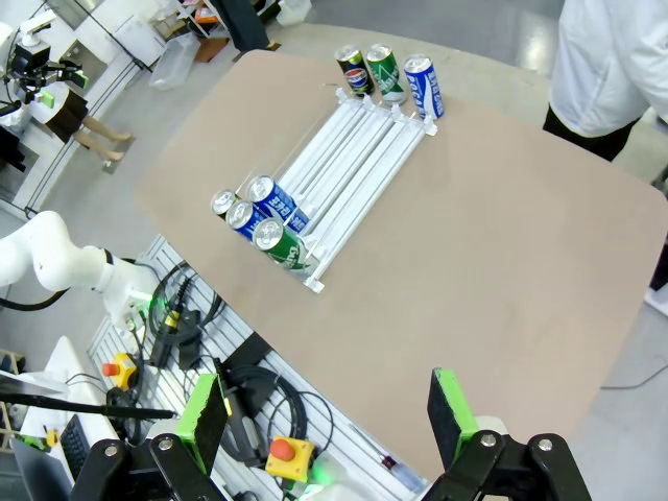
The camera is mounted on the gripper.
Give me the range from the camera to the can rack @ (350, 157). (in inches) 28.4 inches
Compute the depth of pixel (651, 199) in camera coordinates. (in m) 0.473 metres
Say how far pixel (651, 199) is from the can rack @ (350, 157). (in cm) 57.1 centimetres
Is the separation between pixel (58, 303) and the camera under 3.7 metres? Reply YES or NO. YES
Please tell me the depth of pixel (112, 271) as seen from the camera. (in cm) 86.7 centimetres
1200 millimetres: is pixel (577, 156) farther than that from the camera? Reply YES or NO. NO
